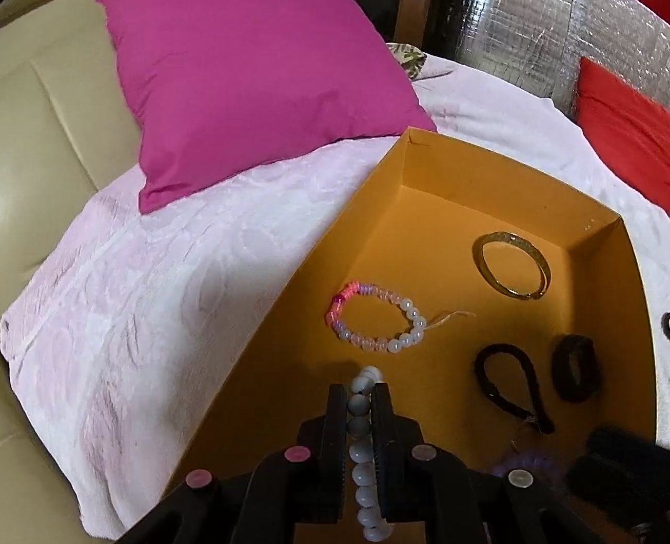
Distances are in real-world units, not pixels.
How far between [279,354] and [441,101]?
515 mm

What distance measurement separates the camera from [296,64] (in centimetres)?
27.2

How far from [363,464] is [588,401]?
0.16 metres

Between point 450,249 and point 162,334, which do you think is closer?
point 162,334

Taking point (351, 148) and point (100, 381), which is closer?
point (100, 381)

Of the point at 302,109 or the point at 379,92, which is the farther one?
the point at 379,92

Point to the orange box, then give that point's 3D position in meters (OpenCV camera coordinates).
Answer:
(457, 155), at (0.096, -0.096, 0.229)

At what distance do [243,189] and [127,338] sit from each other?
165 millimetres

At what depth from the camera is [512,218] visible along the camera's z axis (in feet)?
0.79

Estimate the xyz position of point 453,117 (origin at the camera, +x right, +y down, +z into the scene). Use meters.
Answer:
(0.197, -0.273, 0.470)

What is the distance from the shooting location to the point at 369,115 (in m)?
0.34

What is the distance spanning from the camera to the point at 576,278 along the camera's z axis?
0.21 meters

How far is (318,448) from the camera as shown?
0.08 m

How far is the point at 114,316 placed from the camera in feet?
0.61

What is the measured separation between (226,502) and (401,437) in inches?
2.05

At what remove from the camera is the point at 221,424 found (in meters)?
0.10

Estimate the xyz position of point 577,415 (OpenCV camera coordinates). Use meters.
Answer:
(0.150, 0.084, 0.136)

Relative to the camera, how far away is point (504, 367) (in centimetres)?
15.8

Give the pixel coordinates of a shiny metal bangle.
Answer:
[513, 264]
